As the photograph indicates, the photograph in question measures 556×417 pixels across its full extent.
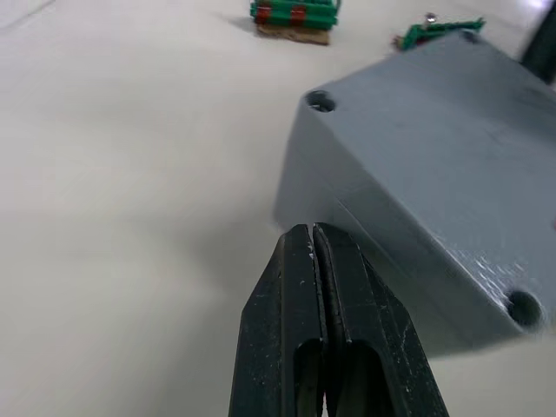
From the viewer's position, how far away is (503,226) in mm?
74

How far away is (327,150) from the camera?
3.30 inches

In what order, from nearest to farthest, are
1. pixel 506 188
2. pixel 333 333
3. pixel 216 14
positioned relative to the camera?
pixel 333 333 < pixel 506 188 < pixel 216 14

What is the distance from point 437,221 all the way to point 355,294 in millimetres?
25

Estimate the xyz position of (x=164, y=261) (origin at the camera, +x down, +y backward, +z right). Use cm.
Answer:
(1.7, -11.3, -3.8)

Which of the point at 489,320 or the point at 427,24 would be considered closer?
the point at 489,320

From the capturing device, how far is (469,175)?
3.24 inches

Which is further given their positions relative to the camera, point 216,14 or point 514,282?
point 216,14

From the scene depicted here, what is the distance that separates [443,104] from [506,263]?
0.152 ft

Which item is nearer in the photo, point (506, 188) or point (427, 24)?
point (506, 188)

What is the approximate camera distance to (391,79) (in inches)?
3.65

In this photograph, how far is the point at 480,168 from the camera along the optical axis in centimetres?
8.4

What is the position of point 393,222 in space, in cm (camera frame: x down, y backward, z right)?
(0.3, -7.6, 2.5)

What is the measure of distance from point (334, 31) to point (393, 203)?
169mm

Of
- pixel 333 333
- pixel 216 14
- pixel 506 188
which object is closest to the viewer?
pixel 333 333

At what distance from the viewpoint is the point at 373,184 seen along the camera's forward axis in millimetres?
76

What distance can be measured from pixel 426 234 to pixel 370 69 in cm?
4.9

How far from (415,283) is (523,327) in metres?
0.021

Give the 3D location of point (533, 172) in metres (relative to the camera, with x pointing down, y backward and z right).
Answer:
(-0.009, -0.085, 0.065)

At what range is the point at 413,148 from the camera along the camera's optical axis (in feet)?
0.276

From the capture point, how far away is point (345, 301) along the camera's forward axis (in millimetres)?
62

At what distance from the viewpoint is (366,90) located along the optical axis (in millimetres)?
89

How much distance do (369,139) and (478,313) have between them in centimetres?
4.4
